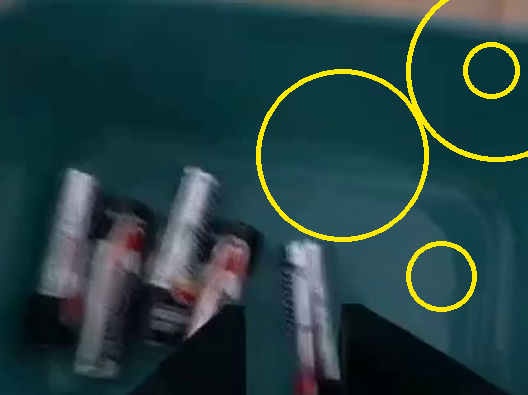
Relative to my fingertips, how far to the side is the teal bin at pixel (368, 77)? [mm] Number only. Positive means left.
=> -21
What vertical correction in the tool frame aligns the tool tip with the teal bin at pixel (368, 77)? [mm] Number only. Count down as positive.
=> -48
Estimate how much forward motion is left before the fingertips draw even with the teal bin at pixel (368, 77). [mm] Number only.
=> 34
